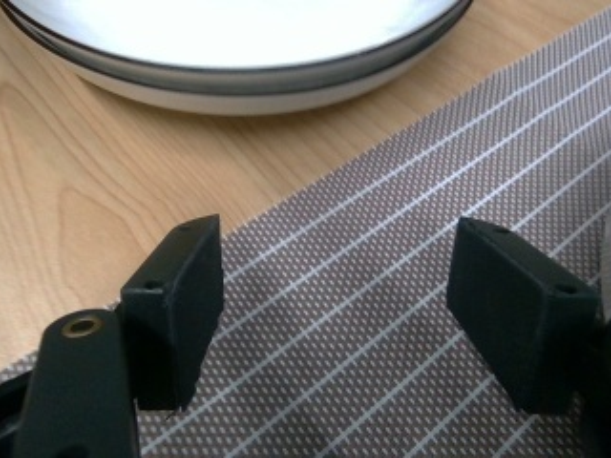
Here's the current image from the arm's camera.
How far off is the spot at 69,21 from whoever took this picture (centimeters)? No need to be exact. Answer in a sentence.

I'd say 14 centimetres.

So how far away from us is the mat seen at 386,249 in this picture (centimeters)? No need to be exact. Tell me briefly.

13 centimetres from the camera.

Order the spot at 218,243 and the spot at 436,201 by distance to the camera: which is closest? Answer in a sentence.

That's the spot at 218,243.

Depth order question: does the spot at 113,208 come after the spot at 537,20 going away from the camera? Answer yes or no.

no

